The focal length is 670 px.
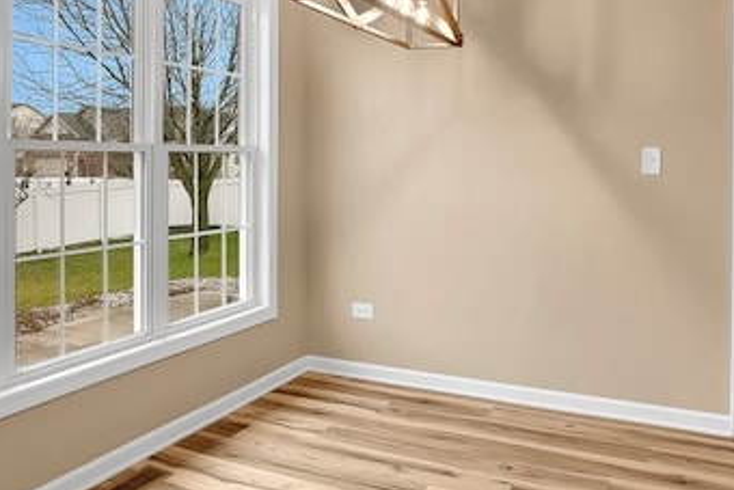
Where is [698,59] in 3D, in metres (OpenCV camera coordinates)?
(1.63, -0.92, 3.24)

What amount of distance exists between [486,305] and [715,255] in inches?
46.8

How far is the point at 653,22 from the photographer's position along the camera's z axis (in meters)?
3.30

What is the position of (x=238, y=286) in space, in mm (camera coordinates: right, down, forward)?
(-749, 226, 3957)

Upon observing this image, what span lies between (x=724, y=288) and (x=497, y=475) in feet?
4.75

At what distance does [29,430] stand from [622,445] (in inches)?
101

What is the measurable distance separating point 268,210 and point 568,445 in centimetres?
201

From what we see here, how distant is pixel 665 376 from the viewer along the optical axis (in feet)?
11.5

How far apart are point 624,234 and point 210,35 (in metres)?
2.42

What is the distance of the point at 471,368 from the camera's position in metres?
3.93

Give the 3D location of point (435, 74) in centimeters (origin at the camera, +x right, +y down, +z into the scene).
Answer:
(39, -99, 381)

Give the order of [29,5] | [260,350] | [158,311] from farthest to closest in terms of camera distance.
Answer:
[260,350], [158,311], [29,5]

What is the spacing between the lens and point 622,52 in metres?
3.38

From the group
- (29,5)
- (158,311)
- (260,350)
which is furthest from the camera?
(260,350)

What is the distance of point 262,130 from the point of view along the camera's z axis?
12.8 feet

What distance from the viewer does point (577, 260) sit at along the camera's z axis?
360cm

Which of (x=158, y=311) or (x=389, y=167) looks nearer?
(x=158, y=311)

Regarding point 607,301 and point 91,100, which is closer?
point 91,100

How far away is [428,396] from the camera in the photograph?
3.94m

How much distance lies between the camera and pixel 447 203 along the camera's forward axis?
3881 mm

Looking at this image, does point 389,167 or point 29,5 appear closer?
point 29,5

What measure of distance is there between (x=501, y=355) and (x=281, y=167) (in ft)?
5.46

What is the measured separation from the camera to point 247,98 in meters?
3.86
